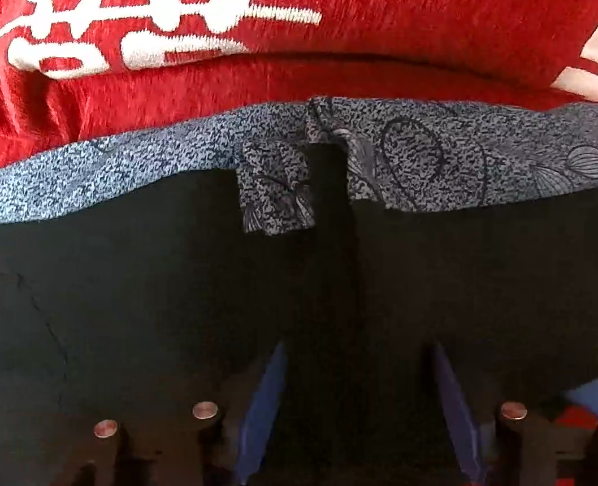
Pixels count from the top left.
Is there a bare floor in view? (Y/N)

N

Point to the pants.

(142,337)

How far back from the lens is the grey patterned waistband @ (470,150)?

13.8 cm

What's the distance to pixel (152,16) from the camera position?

13.5 cm

